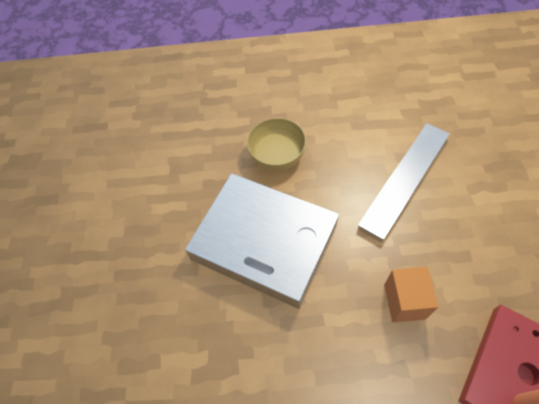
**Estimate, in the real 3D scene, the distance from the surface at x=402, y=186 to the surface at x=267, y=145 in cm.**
18.0

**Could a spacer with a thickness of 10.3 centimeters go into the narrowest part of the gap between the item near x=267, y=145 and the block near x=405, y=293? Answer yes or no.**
Yes.

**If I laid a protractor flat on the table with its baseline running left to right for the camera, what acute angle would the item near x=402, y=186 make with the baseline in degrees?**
55

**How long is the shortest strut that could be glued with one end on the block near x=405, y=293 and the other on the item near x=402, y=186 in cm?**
5.0

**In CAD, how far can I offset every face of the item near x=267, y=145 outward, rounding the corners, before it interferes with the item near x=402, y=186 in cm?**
10.6

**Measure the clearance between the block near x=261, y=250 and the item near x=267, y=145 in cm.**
2.9

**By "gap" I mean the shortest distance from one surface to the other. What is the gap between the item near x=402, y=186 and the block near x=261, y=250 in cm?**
2.5

